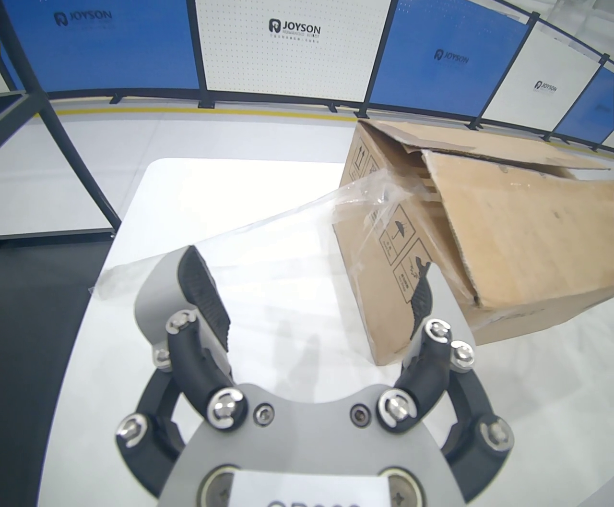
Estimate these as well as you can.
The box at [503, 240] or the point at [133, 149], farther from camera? the point at [133, 149]
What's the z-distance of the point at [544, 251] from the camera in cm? approximately 15 centimetres
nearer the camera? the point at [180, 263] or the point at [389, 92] the point at [180, 263]
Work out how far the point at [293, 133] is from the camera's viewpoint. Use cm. approximately 188 centimetres
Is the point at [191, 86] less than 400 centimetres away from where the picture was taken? yes
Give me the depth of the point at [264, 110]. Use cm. approximately 205 centimetres
